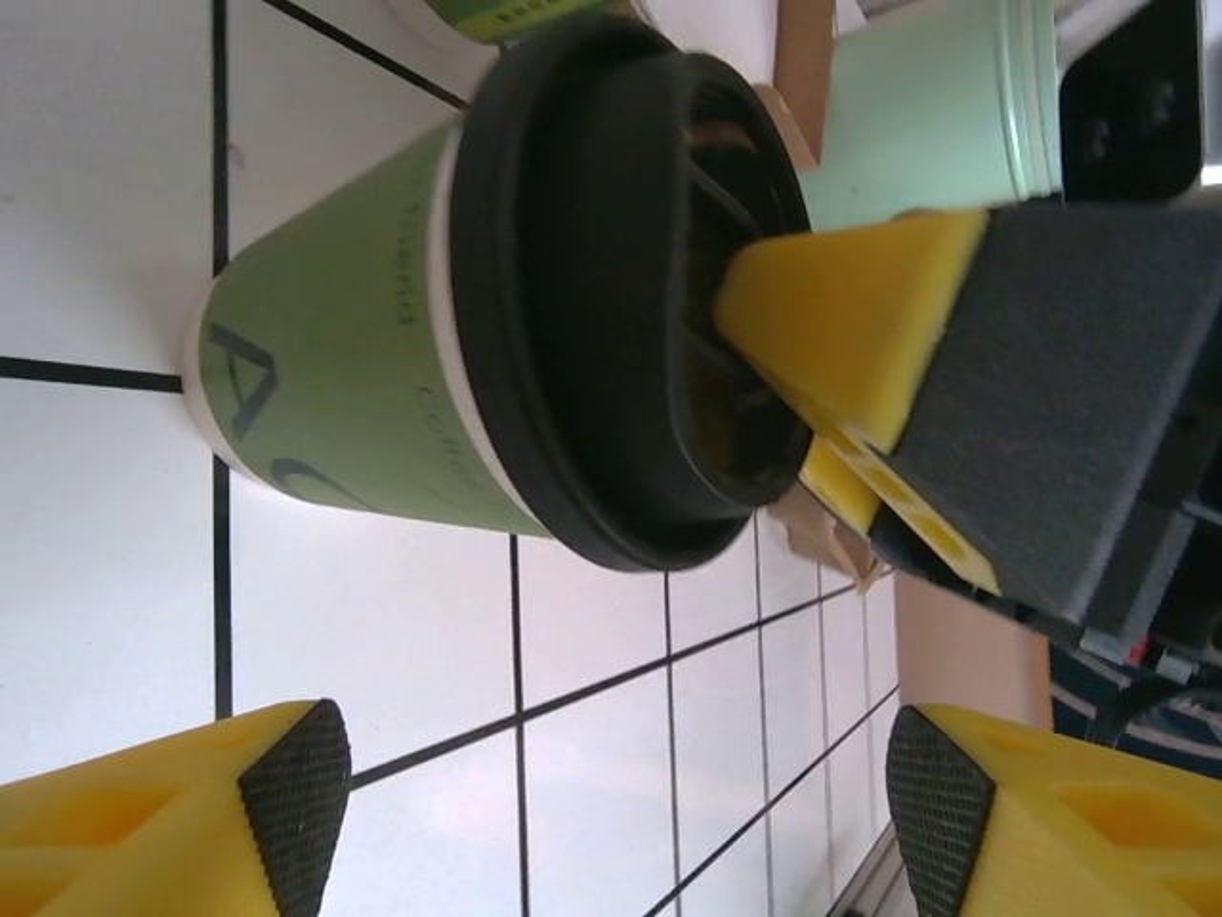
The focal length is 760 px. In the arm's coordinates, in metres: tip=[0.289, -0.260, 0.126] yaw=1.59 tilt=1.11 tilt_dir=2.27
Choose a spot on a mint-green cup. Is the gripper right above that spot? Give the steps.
Mint-green cup: pixel (936, 106)
Going straight down, the gripper lands at: (149, 668)
Error right in the picture ≈ 0.275 m
Error up in the picture ≈ 0.236 m
Picture right, in the arm's axes = (cos(yaw), sin(yaw)) = (cos(1.59), sin(1.59)) = (-0.019, 1.000)
Picture up, in the arm's axes = (-sin(yaw), cos(yaw)) = (-1.000, -0.019)
Move = error right × picture right + error up × picture up = 0.275 × (-0.019, 1.000) + 0.236 × (-1.000, -0.019) = (-0.241, 0.271) m
Target = tip + move = (0.289, -0.260) + (-0.241, 0.271) = (0.048, 0.011) m
Distance to move = √((-0.241)² + 0.271²) = 0.363 m
Lined up (within 0.02 m)? 0.363 ≥ 0.02, so no
